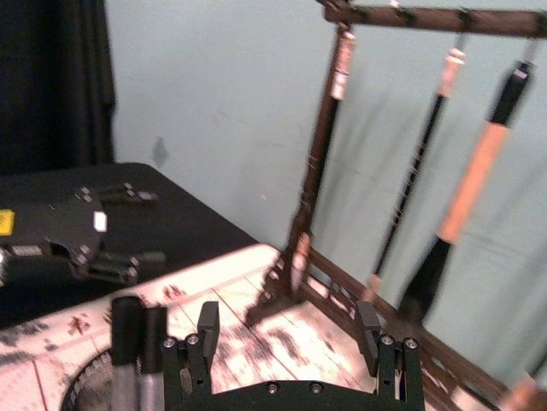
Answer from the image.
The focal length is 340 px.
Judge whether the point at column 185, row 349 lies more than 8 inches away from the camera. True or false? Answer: False.
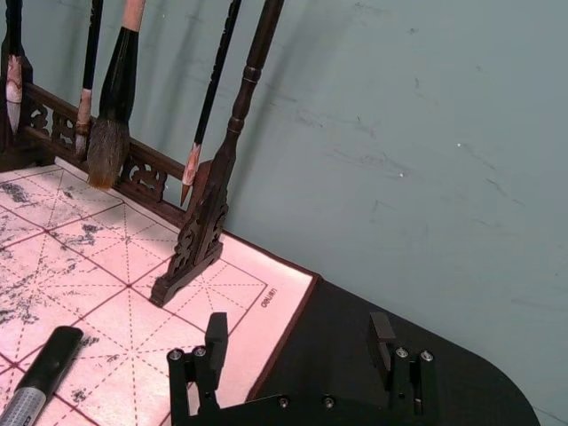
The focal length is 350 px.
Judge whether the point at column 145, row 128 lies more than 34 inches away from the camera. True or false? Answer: False.
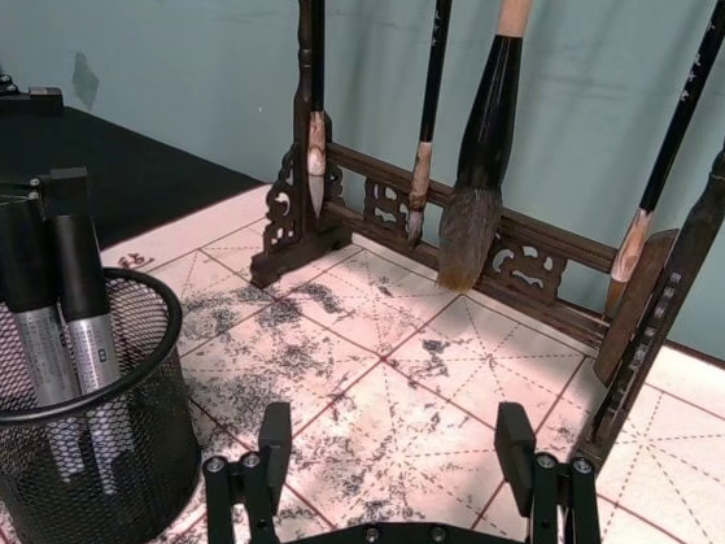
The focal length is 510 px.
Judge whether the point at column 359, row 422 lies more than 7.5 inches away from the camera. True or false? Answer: True.
